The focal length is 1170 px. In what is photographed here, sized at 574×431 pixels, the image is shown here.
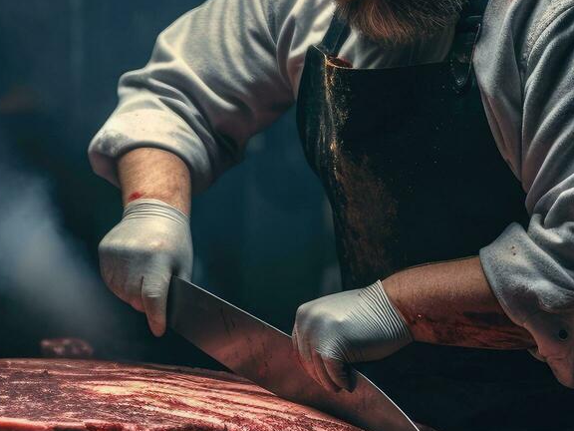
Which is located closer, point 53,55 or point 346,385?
point 346,385

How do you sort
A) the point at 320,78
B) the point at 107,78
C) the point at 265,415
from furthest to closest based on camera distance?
the point at 107,78 > the point at 320,78 > the point at 265,415

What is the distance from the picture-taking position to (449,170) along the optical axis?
8.35 feet

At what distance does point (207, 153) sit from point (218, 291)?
204 centimetres

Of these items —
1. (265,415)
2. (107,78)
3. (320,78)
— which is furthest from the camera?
(107,78)

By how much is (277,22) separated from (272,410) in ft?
3.54

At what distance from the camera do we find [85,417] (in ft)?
6.80

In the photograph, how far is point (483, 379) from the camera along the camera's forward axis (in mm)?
2619

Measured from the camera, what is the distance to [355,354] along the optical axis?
2356 mm

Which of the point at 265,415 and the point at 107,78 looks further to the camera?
the point at 107,78

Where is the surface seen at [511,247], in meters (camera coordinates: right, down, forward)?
(0.42, 0.06, 2.26)

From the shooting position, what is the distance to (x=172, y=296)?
2660mm

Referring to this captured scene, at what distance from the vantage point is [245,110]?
3078 mm

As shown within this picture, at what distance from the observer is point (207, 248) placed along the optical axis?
198 inches

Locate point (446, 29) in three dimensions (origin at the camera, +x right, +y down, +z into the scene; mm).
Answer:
(331, -390, 2523)

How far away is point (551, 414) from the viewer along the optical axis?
2.57 metres

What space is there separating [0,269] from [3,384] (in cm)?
275

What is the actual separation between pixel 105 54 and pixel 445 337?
2920mm

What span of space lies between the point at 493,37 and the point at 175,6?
270 centimetres

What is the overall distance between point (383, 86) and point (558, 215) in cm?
52

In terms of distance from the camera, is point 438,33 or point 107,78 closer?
point 438,33

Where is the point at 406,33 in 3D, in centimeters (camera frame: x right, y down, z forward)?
(25, -38, 252)

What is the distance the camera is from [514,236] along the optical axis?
7.47 ft
